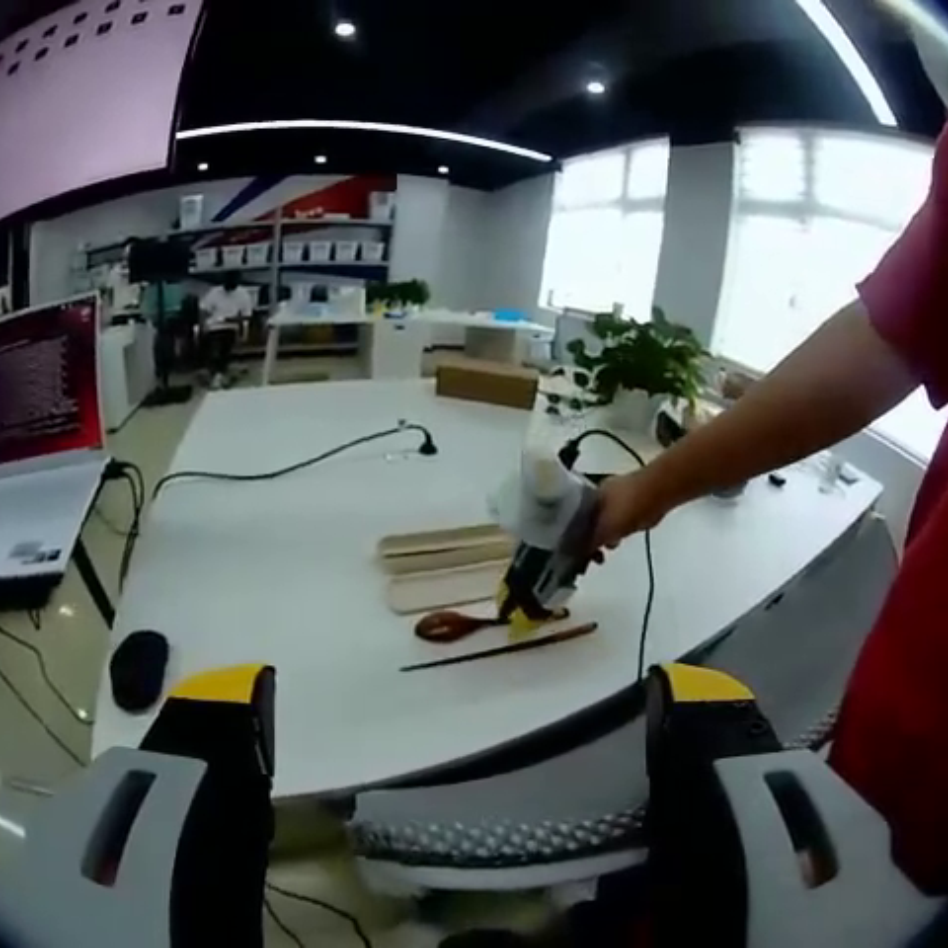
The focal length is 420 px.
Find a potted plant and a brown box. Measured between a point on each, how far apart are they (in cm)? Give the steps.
Potted plant: at (646, 364), depth ≈ 107.6 cm
Brown box: at (473, 380), depth ≈ 120.5 cm
Gap across the image ≈ 48.8 cm
Depth gap = 120.5 - 107.6 = 12.9 cm
Straight-line distance = √(gap across the image² + depth gap²) = √(48.8² + 12.9²) = 50.5 cm
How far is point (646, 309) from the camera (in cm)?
313.3
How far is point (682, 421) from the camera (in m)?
1.132
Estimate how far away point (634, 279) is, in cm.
319.3
